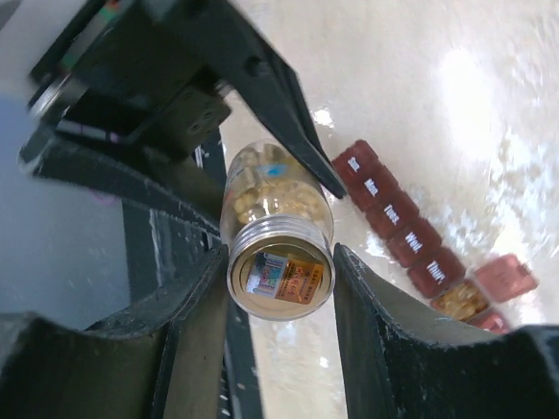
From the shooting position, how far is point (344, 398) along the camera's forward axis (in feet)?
1.096

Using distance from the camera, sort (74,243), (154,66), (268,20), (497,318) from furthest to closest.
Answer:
(74,243), (268,20), (497,318), (154,66)

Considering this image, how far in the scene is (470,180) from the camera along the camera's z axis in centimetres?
30.9

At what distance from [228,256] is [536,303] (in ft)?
0.861

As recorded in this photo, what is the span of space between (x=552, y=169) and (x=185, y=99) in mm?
277

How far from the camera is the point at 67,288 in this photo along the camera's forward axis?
49.4 centimetres

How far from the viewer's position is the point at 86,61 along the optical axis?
13.2cm

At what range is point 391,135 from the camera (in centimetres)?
34.2

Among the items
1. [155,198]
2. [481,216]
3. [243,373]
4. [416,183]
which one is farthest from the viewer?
[243,373]

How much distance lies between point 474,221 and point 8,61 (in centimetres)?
31.3

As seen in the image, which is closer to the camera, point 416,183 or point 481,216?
point 481,216

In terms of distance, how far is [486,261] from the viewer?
297mm

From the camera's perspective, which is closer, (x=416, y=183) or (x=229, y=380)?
(x=416, y=183)

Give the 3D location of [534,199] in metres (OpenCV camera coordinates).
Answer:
(0.198, -0.008, 0.287)

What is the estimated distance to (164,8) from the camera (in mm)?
119

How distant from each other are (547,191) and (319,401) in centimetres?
26.1

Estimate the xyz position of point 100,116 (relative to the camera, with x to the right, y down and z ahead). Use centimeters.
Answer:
(-7.7, -4.0, 16.3)

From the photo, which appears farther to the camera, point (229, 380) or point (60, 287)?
point (60, 287)

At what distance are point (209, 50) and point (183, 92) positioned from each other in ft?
0.140

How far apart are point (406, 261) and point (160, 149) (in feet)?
0.684

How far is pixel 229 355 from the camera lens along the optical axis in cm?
39.2

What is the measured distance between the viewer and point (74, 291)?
1.601ft

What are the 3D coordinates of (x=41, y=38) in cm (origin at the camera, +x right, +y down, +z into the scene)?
(-8.2, -5.9, 12.9)
